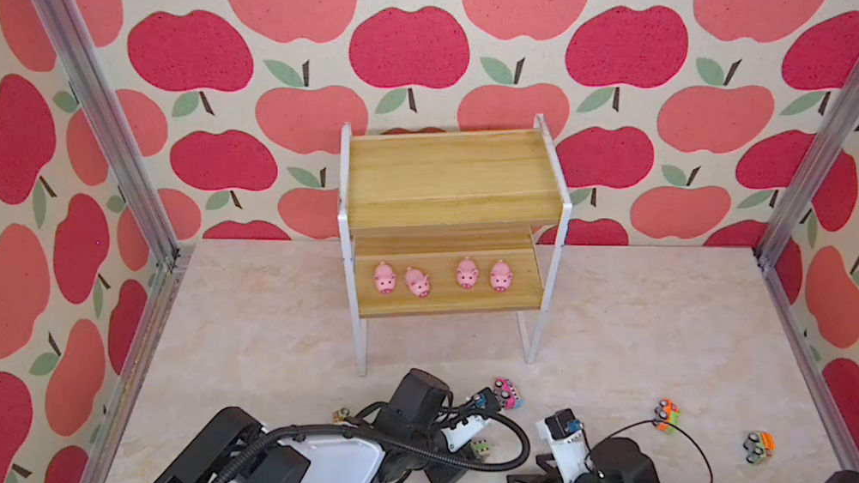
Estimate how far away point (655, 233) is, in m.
1.255
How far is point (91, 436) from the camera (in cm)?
101.6
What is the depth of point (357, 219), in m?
0.818
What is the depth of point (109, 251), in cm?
107.1
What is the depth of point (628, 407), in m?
1.010
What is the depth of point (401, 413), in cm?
76.5
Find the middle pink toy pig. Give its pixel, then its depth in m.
(418, 283), 0.936 m
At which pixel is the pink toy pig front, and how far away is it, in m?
(500, 274), 0.950 m
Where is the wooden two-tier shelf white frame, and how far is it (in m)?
(435, 222), 0.802 m
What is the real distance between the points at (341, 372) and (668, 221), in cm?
69.6
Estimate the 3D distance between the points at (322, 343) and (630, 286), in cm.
57.6
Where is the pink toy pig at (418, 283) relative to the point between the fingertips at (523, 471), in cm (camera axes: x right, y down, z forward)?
-15.2, -27.3, 2.8
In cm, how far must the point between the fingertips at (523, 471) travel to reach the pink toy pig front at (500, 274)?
29.1
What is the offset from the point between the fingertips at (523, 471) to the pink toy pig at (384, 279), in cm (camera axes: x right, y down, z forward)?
-20.2, -27.9, 3.6
